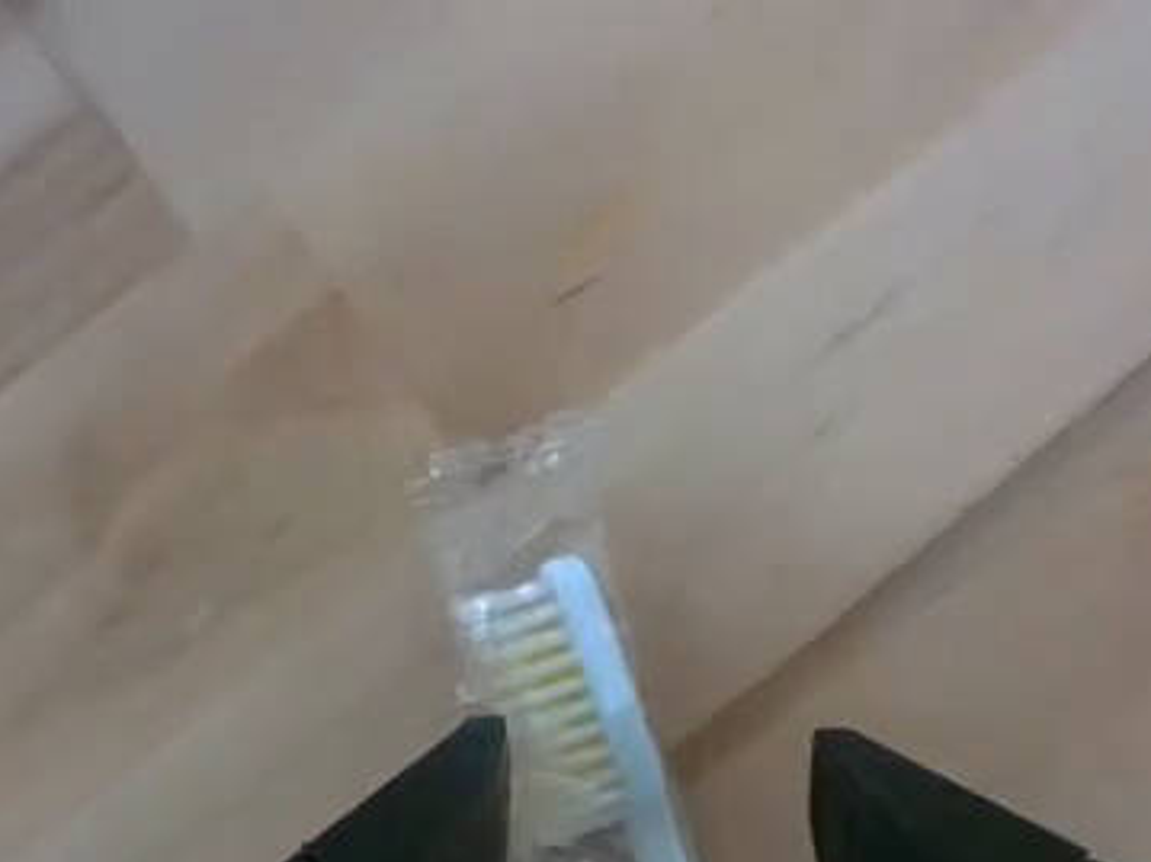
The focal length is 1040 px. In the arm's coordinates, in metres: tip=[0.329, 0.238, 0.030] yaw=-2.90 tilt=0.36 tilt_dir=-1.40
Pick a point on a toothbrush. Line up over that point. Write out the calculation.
Toothbrush: at (540, 626)
Going straight down, the gripper lands at: (650, 751)
Offset right in the image ≈ -0.013 m
Offset up in the image ≈ 0.015 m
Image right, in the arm's axes = (cos(yaw), sin(yaw)) = (cos(-2.90), sin(-2.90)) = (-0.971, -0.239)
Image up, in the arm's axes = (-sin(yaw), cos(yaw)) = (0.239, -0.971)
Move = offset right × image right + offset up × image up = -0.013 × (-0.971, -0.239) + 0.015 × (0.239, -0.971) = (0.016, -0.011) m
New position = tip + move = (0.329, 0.238) + (0.016, -0.011) = (0.345, 0.227) m
Distance to move = √(0.016² + (-0.011)²) = 0.019 m
Lined up already (within 0.02 m)? 0.019 < 0.02, so yes
